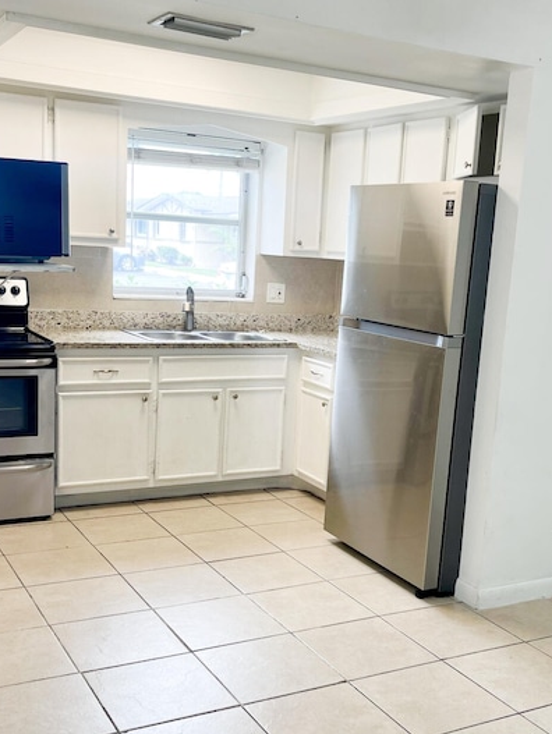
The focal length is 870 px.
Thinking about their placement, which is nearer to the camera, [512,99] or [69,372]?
[512,99]

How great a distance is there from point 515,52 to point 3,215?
209cm

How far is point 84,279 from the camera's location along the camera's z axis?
4.84 meters

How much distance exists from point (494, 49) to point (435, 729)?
88.9 inches

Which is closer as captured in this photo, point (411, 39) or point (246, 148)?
point (411, 39)

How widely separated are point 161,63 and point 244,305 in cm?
149

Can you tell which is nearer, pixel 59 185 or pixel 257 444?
pixel 59 185

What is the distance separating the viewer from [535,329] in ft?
11.0

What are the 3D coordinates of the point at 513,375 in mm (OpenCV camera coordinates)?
(924, 34, 3348)

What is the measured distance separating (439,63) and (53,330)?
8.26 feet

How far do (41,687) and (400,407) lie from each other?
175 cm

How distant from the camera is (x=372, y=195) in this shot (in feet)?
12.1

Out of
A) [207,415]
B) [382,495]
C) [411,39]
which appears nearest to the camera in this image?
[411,39]

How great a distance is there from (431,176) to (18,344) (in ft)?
6.88

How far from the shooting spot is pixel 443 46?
9.61 feet

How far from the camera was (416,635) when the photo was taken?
124 inches

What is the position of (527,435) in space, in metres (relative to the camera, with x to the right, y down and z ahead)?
(1.01, 0.27, 3.44)

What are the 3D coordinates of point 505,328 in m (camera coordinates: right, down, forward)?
(0.87, -0.15, 3.29)

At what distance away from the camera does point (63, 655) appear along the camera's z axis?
2.86m

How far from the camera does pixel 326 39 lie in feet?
9.41

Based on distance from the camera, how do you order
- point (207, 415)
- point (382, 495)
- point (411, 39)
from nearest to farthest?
1. point (411, 39)
2. point (382, 495)
3. point (207, 415)

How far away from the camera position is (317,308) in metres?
5.55

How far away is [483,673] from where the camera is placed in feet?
9.49
